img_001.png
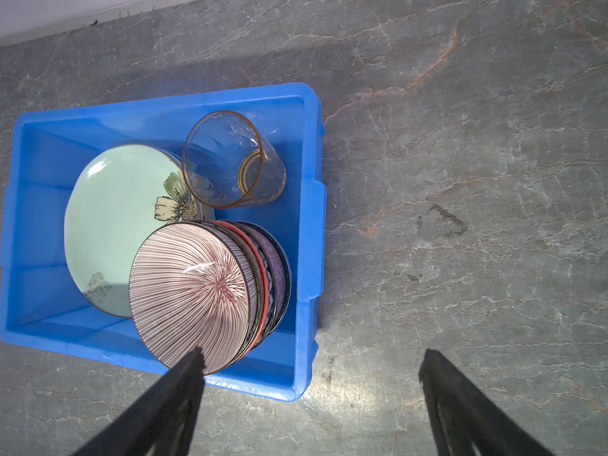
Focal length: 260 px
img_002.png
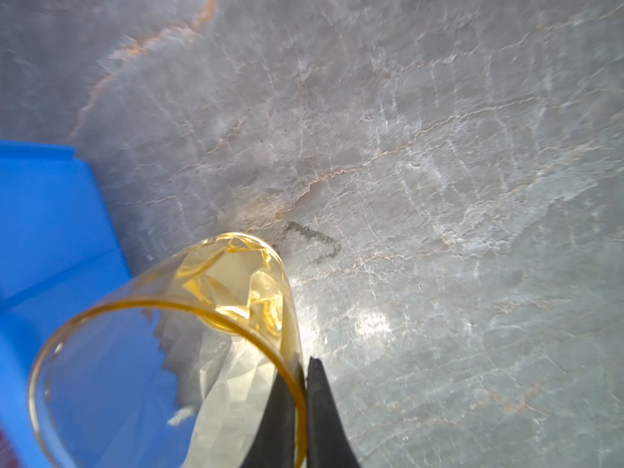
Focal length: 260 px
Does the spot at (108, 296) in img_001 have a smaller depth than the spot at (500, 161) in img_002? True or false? false
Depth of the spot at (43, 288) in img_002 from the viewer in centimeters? 11.8 cm
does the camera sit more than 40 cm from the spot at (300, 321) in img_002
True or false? false
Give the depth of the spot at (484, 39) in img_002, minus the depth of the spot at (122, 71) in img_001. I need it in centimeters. -24.1 cm
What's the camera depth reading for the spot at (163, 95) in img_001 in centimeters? 37.2 cm
